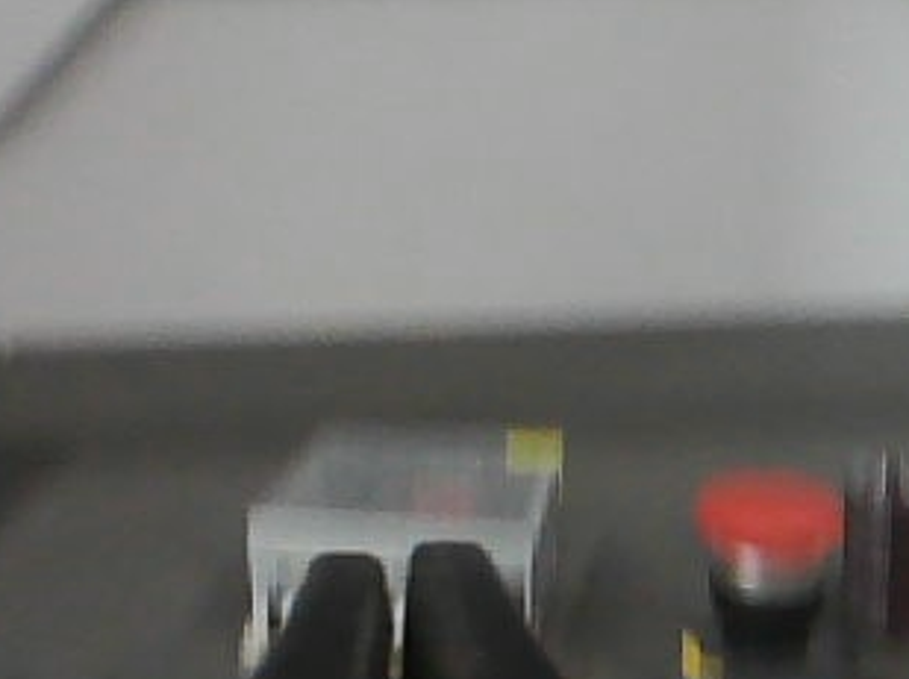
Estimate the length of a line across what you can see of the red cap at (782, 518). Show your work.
Actual size ~ 3.7 cm
Endpoints: (698, 518), (842, 518)
Apparent size = 842 - 698 = 144 px
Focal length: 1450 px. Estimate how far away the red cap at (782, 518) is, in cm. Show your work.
Depth = focal length * actual size / apparent size = 1450 * 3.7 / 144 = 37.3 cm
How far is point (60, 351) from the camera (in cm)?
94.0
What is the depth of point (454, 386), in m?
0.819
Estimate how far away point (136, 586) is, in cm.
54.4
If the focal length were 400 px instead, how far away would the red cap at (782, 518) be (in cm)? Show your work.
Depth = focal length * actual size / apparent size = 400 * 3.7 / 144 = 10.3 cm
